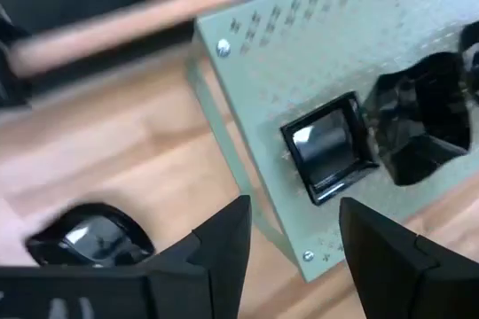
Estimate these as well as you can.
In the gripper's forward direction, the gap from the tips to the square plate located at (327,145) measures 0.112 m.
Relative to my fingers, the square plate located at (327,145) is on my right.
